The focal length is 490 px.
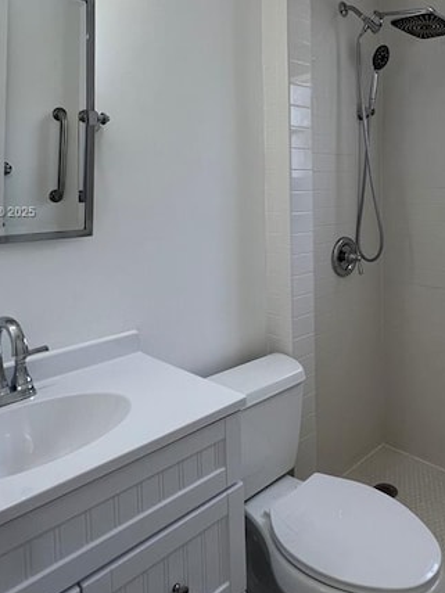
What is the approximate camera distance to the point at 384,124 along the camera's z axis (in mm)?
2209

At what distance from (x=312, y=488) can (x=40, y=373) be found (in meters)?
0.84

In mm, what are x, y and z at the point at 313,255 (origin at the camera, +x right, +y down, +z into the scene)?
(381, -177, 1964)

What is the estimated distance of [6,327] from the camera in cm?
121

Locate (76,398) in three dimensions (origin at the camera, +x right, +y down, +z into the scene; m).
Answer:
(-0.33, 0.22, 1.28)

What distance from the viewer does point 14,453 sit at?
1235 millimetres

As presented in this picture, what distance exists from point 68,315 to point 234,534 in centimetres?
68

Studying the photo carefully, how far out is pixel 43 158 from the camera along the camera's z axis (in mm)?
1280

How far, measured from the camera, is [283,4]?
1.61 meters

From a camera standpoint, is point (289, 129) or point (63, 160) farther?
point (289, 129)

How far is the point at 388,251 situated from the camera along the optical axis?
7.67ft

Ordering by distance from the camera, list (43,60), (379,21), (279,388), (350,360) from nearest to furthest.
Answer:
1. (43,60)
2. (279,388)
3. (379,21)
4. (350,360)

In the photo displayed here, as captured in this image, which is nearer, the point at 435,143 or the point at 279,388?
the point at 279,388

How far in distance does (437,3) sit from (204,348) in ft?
5.85

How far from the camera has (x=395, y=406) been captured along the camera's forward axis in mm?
2486

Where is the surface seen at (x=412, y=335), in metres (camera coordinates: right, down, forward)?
(0.93, 0.18, 2.33)

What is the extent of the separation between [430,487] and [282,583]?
1.16m

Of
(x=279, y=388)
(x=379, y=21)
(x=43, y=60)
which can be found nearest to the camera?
(x=43, y=60)

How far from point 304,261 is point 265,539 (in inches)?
35.3

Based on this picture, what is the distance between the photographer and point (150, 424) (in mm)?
1105

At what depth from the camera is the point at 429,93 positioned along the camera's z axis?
2003 millimetres

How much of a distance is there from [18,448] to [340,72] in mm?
1771

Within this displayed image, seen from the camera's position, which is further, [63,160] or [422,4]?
[422,4]
